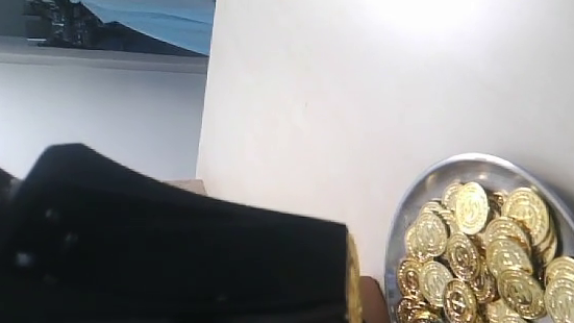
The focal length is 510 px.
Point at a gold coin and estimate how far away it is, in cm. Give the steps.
Pixel: (471, 212)
Edges: (472, 182), (472, 233)
Size in pixels = 233 − 182 = 51 px
Physical size ≈ 3.4 cm
Depth = focal length × physical size / size in pixels = 510 × 3.4 / 51 = 34.0 cm
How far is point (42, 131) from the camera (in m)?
1.215
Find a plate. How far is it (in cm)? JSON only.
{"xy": [494, 173], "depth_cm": 32.8}
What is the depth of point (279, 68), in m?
0.638
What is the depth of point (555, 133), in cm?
29.4
